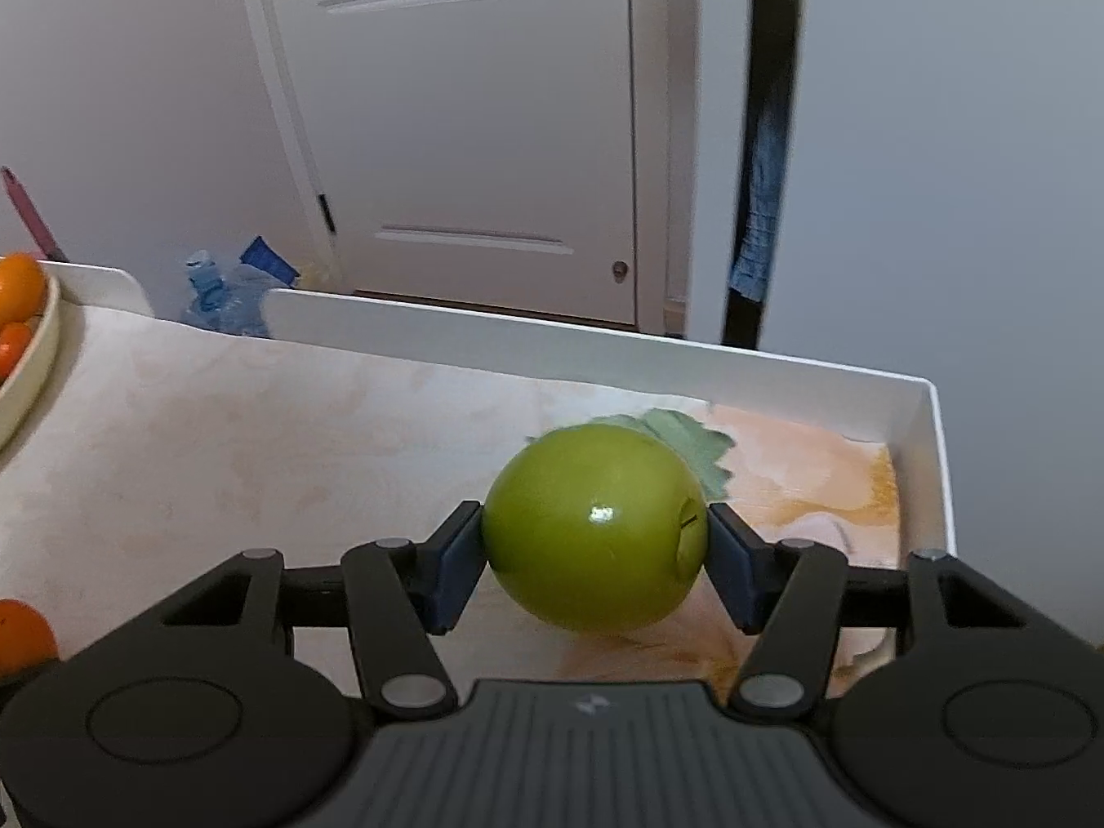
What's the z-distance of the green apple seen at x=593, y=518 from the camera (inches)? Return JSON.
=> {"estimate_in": 4.4}
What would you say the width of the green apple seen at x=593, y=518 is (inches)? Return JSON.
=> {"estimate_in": 1.8}
